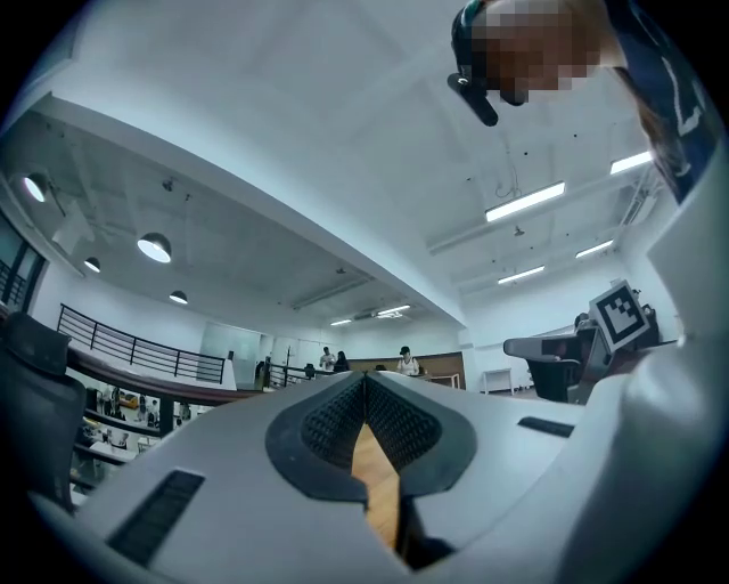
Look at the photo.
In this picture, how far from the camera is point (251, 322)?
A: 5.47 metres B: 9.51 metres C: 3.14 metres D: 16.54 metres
A: 5.47 metres
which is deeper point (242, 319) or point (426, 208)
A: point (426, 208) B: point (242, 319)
B: point (242, 319)
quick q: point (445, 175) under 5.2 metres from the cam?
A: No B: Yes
B: Yes
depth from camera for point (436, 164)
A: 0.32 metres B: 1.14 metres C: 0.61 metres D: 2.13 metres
D: 2.13 metres
